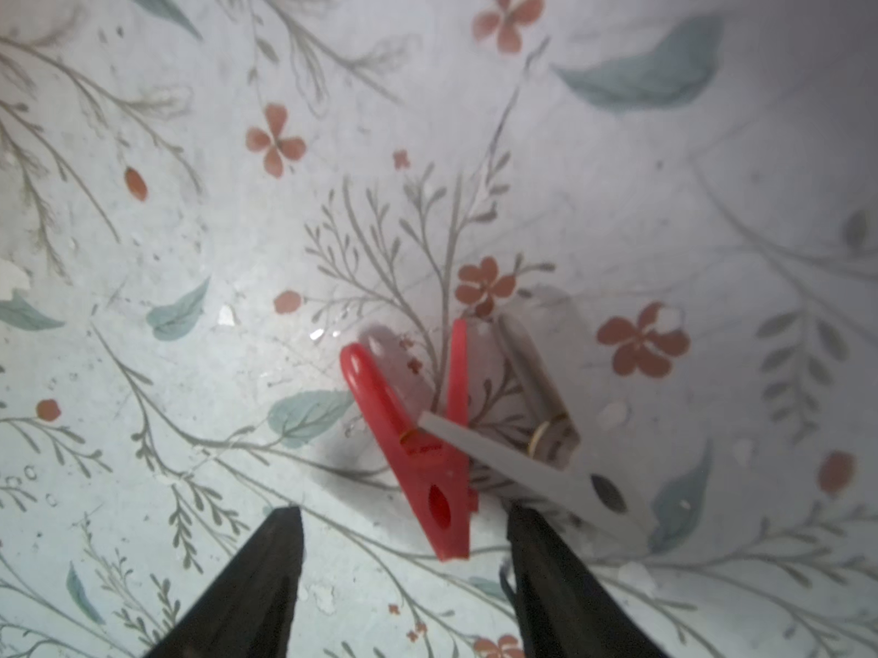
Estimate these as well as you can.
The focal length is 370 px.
How much should the hand move in the plane normal to the approach direction to point right at the grey V-shaped plastic clothespin at 570,464? Answer: 34 millimeters right; 30 millimeters up
Distance of the red clothespin at 431,467 from the gripper fingertips? Answer: 22 millimeters
